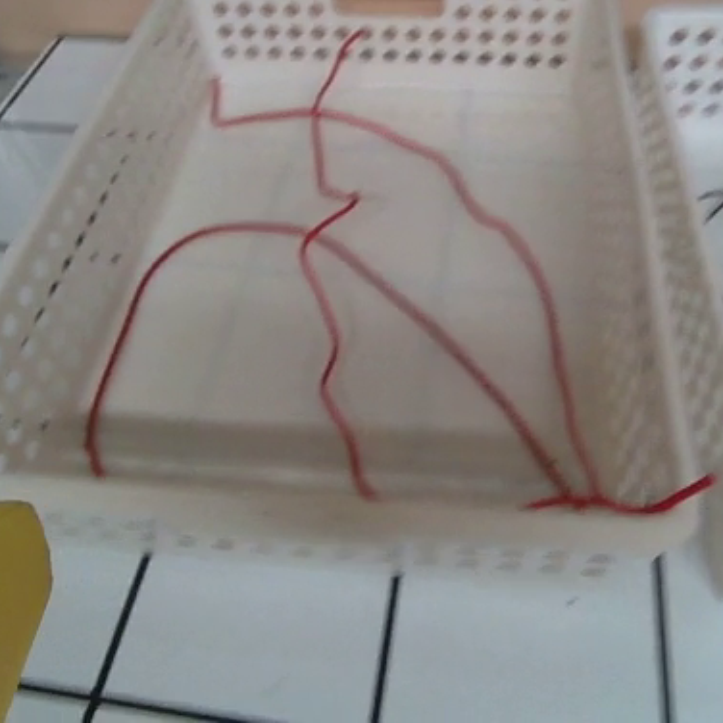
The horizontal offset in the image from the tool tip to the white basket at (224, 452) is 3 inches to the left.
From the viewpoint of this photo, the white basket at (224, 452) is 13 inches away.
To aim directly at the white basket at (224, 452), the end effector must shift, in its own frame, down.
